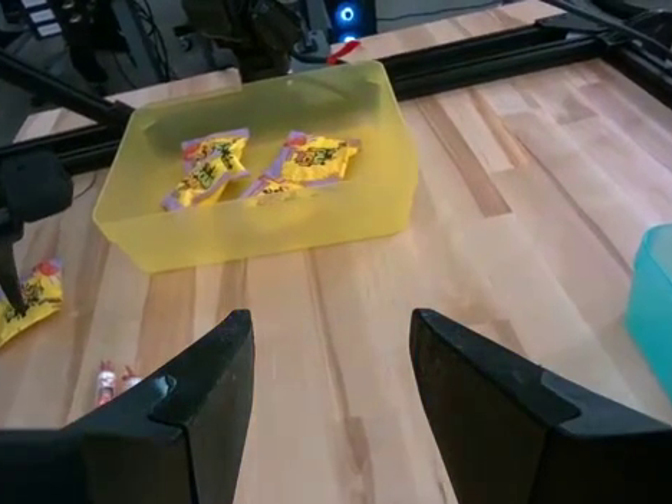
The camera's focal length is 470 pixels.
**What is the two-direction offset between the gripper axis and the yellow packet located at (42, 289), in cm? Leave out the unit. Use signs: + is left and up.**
+23.3, -11.2

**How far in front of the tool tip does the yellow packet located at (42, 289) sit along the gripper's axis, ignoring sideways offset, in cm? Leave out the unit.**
26.8

